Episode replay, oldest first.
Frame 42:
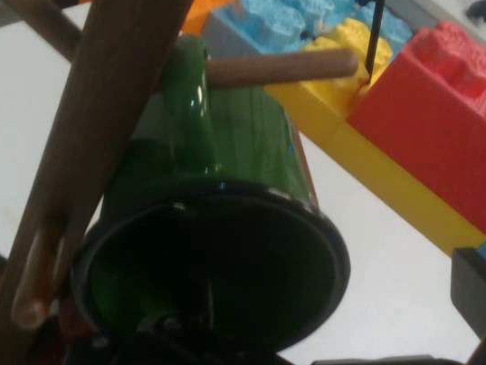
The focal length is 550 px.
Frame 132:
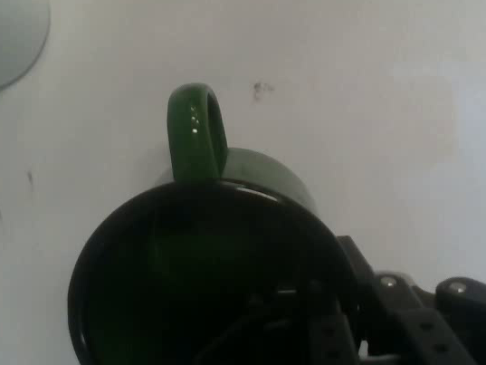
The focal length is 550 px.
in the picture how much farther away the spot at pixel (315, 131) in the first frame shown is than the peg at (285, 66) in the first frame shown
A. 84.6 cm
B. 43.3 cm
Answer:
A
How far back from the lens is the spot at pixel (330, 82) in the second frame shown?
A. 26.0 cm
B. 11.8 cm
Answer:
A
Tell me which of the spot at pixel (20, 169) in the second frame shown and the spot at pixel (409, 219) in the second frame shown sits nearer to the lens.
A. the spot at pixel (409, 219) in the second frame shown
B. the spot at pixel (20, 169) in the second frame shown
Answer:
A
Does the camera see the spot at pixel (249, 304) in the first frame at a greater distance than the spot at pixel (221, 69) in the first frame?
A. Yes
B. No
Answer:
A
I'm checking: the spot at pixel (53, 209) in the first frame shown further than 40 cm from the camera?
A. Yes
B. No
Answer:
B
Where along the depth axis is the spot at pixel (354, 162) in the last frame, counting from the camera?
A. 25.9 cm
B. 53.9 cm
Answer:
A
